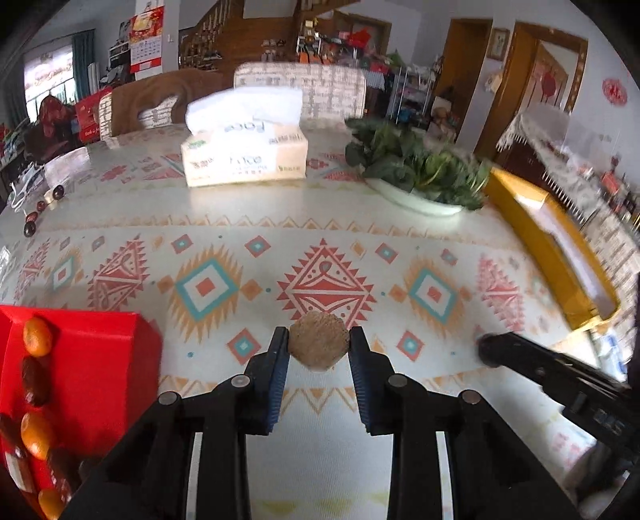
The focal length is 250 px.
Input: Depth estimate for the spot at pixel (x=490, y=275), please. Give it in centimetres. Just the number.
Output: 21.7
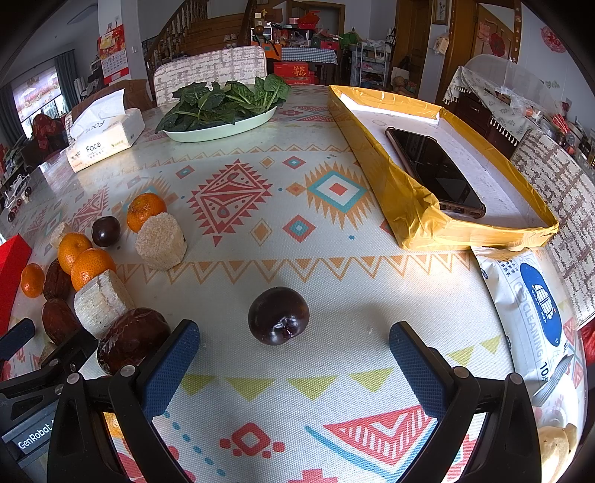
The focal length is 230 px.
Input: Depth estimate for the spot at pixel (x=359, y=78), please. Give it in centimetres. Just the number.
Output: 264.8
